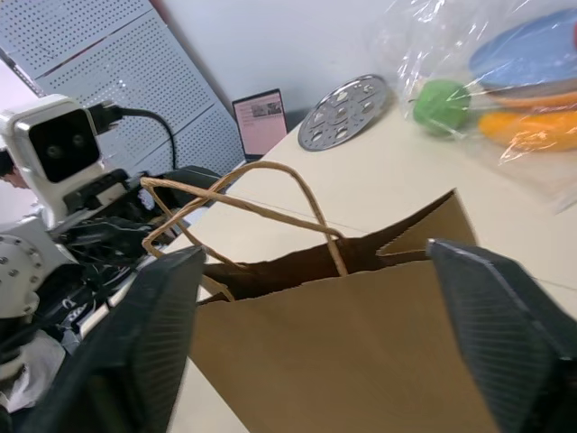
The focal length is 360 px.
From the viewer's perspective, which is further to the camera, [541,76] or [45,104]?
[541,76]

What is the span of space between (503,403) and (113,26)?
1292 mm

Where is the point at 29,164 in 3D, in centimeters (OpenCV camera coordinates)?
(-15.5, -3.2, 21.4)

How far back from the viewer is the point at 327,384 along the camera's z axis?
0.19m

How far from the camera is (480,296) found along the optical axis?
0.08m

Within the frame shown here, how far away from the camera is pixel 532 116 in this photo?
1.179 ft

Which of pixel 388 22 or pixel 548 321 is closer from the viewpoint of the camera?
pixel 548 321

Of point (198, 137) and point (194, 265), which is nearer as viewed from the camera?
point (194, 265)

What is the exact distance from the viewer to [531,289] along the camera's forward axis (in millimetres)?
69

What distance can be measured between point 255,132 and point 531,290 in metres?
0.99

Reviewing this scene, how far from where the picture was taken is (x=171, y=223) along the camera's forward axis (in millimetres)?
173

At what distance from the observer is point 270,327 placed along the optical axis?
0.568 ft

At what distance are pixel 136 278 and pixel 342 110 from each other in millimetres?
663

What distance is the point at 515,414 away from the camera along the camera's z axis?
68 millimetres

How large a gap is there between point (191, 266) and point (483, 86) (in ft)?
1.42

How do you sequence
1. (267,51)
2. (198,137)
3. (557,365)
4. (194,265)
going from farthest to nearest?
(198,137) > (267,51) > (194,265) > (557,365)

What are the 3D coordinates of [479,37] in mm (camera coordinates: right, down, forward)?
(247, -229, 448)

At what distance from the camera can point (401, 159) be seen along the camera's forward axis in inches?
19.39

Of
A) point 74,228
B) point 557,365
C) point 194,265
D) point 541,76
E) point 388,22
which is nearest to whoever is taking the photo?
point 557,365

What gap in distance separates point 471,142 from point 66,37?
111.7 centimetres

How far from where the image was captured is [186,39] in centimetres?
115.9

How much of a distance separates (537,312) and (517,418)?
0.070ft

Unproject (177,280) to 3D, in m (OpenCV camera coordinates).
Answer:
(-0.025, 0.015, 0.081)
